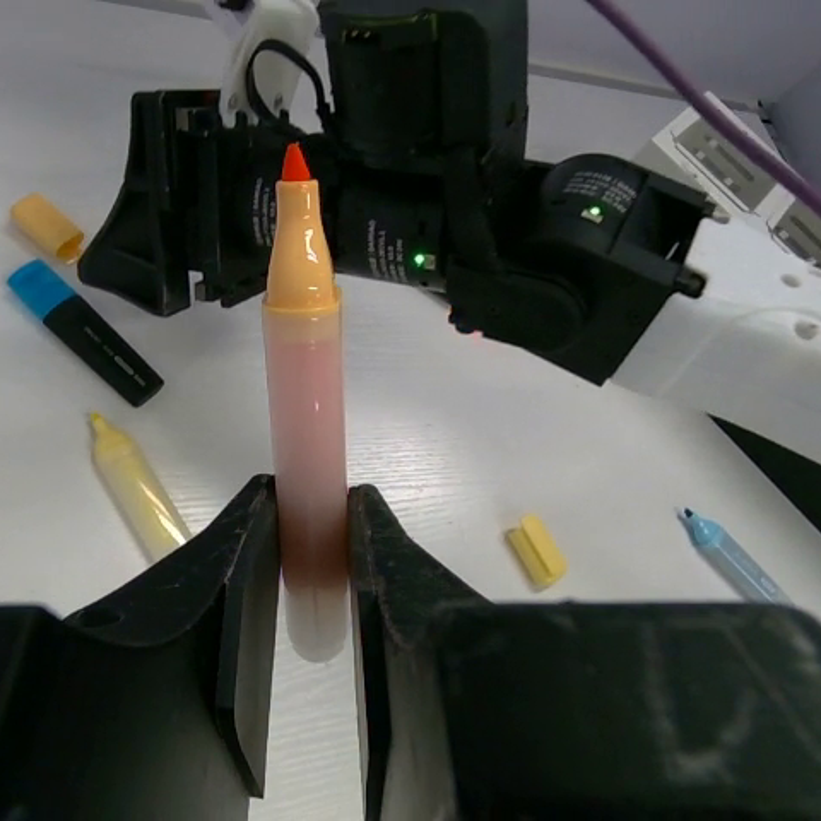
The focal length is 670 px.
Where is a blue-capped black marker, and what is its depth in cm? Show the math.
Pixel: (47, 295)
Edges: (20, 268), (150, 398)
Span in pixels = sqrt((150 - 20)^2 + (398 - 268)^2) = 184 px
True span ≈ 10.6 cm
Depth = focal length * true span / span in pixels = 670 * 10.6 / 184 = 38.6 cm
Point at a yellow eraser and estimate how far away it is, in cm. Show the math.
Pixel: (532, 543)
Edges: (520, 521), (555, 582)
Span in pixels = sqrt((555 - 520)^2 + (582 - 521)^2) = 70 px
True span ≈ 4.3 cm
Depth = focal length * true span / span in pixels = 670 * 4.3 / 70 = 41.2 cm
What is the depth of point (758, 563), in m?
0.502
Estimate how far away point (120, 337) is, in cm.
39.0
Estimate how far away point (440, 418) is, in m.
0.458
